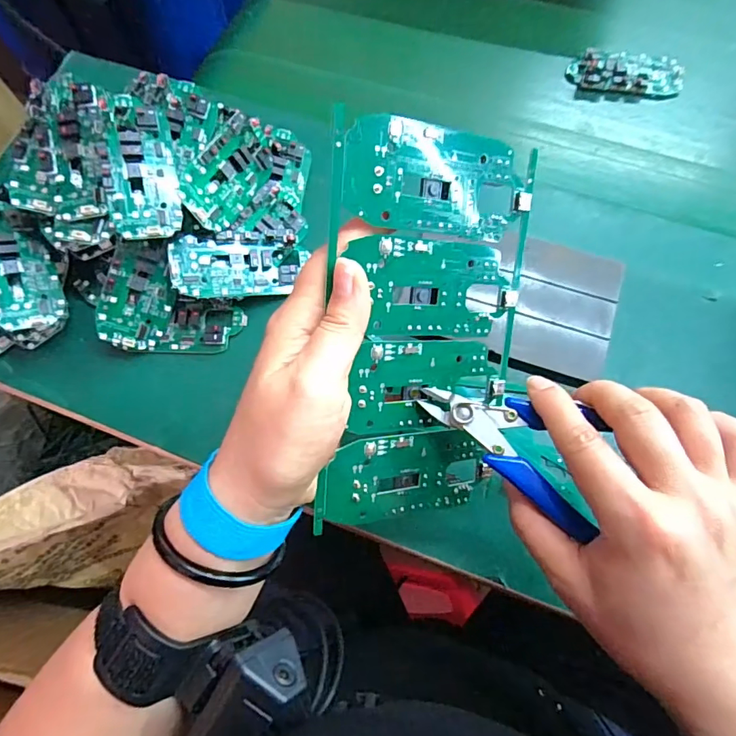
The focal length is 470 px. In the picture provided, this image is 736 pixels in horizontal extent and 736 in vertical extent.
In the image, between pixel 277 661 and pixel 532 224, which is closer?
pixel 277 661

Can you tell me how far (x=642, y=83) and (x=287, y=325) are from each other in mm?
411

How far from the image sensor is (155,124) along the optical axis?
1.030ft

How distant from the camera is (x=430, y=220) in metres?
0.217

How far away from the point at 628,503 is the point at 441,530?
14.3 centimetres

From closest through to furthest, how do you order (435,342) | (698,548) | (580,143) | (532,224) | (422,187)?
(698,548) → (422,187) → (435,342) → (532,224) → (580,143)

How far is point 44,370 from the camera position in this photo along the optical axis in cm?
34.4

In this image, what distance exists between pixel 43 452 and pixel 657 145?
855 mm

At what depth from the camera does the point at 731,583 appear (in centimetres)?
17.7

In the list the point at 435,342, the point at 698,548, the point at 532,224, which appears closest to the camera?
the point at 698,548

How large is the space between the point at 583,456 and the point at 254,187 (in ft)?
0.949

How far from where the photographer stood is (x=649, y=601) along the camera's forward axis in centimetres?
17.7

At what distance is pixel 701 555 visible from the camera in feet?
0.566

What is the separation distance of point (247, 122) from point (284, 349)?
8.83 inches

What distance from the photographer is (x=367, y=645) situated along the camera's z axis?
0.402 metres

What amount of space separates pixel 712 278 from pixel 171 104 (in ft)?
1.341

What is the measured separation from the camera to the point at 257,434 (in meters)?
0.187

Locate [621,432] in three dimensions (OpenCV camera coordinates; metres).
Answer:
(0.107, 0.027, 0.199)

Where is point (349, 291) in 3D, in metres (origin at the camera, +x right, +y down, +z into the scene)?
(-0.008, -0.031, 0.194)

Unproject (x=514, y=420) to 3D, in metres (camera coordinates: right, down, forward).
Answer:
(0.072, 0.026, 0.232)

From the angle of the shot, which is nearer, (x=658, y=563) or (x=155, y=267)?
(x=658, y=563)

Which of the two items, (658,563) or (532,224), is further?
(532,224)

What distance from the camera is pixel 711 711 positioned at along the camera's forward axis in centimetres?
17.7
